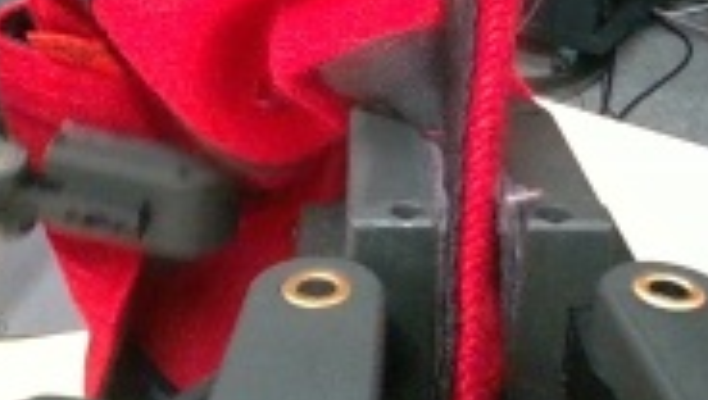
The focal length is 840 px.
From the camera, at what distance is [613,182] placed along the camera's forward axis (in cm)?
58.6

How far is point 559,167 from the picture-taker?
87 millimetres

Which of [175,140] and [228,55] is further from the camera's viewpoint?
[175,140]

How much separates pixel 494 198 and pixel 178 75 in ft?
0.238

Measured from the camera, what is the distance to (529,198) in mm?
82

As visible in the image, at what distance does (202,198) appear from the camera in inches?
6.70

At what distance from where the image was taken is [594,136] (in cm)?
63.5

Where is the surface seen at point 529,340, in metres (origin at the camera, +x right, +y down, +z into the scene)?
(0.016, 0.013, 0.080)

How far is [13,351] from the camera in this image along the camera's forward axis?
519 millimetres

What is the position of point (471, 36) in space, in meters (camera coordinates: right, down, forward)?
(0.012, -0.017, 0.085)

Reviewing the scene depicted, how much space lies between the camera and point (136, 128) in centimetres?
18.1

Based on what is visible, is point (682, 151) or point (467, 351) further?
point (682, 151)

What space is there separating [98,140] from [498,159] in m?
0.114

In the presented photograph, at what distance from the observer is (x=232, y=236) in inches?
6.99

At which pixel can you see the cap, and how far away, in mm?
(259, 25), 128 mm

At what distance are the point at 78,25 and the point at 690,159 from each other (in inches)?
20.56

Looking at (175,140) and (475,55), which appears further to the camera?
(175,140)

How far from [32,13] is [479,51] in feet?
0.413
